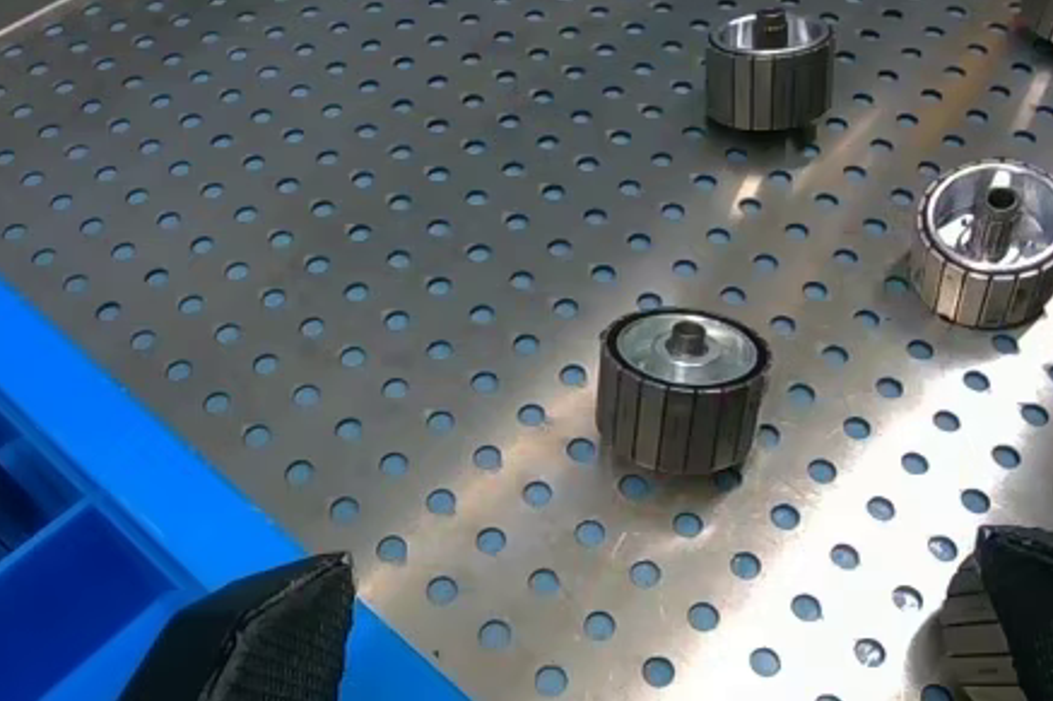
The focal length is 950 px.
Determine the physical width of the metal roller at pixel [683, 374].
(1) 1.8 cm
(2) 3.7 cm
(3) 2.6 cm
(2) 3.7 cm
